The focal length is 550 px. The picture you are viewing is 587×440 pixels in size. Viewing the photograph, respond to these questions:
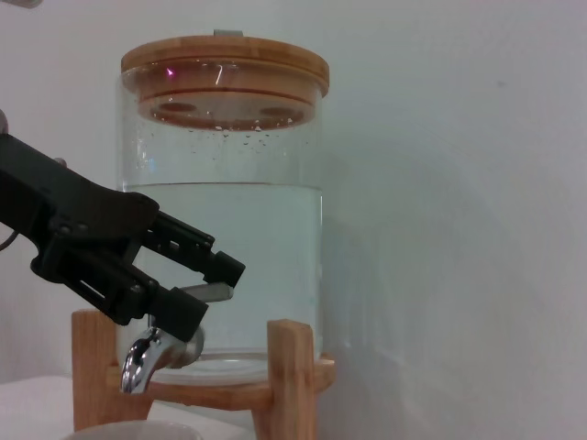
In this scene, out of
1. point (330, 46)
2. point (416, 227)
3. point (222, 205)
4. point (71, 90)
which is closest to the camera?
point (222, 205)

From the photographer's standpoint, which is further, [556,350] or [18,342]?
[18,342]

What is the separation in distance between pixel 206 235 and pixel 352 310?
21.5 cm

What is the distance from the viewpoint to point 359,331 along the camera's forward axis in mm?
502

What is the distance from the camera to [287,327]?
1.114 feet

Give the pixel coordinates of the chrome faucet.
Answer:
(150, 354)

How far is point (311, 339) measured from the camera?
33.5 centimetres

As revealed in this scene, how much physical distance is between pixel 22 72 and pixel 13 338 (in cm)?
41.0

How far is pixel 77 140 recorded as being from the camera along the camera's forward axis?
759mm

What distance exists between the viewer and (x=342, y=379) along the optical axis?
1.684ft

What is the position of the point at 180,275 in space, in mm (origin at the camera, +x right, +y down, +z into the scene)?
(-76, 33, 350)

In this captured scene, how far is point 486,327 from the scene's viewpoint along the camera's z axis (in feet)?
1.419

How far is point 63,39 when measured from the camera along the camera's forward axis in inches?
30.49

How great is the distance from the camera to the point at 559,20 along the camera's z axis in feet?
1.313

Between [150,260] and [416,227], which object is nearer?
[150,260]

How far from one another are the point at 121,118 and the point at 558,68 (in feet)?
1.026

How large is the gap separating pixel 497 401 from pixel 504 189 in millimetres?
163

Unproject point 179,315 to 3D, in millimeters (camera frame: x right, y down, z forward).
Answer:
(-57, 44, 265)
